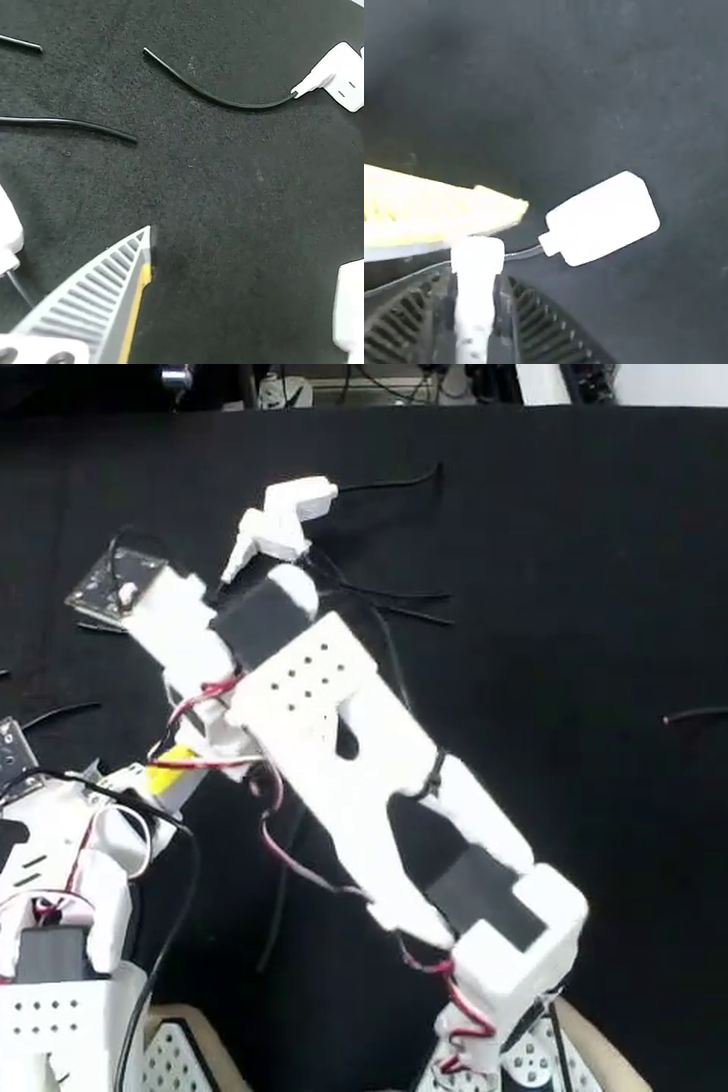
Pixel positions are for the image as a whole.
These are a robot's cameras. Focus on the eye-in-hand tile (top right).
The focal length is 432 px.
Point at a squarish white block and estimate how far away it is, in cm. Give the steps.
Location: (601, 219)
Edge pixels: (543, 249), (650, 195)
Size in pixels = √((650 - 543)² + (249 - 195)²) = 120 px
Actual size ≈ 5.9 cm
Depth = focal length × actual size / size in pixels = 432 × 5.9 / 120 = 21.2 cm
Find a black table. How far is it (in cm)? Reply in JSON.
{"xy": [695, 114], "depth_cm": 21.5}
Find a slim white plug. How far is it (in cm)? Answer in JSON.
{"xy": [477, 329], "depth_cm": 12.7}
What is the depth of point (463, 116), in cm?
21.3
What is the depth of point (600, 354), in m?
0.10
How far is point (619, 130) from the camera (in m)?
0.22
